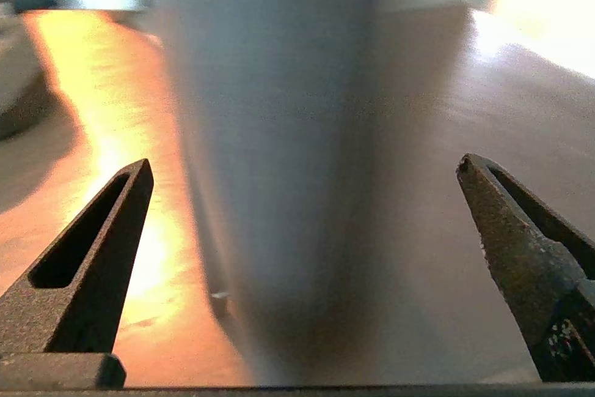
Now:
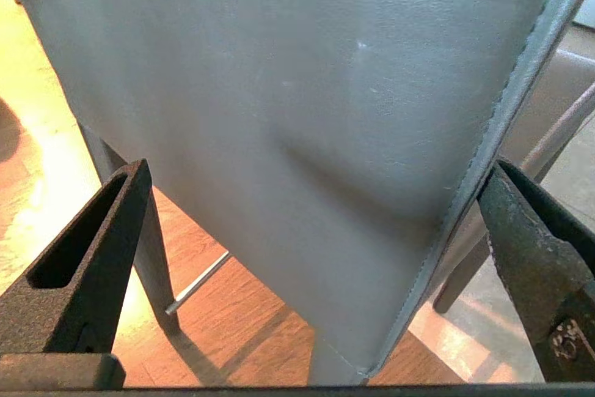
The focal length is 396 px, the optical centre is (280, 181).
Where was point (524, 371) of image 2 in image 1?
out of view
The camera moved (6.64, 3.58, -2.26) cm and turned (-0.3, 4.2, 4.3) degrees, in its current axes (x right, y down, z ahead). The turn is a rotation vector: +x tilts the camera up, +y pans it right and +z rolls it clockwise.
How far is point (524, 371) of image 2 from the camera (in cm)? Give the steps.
In image 1: out of view, so can't triangulate
Depth ≈ 72.7 cm
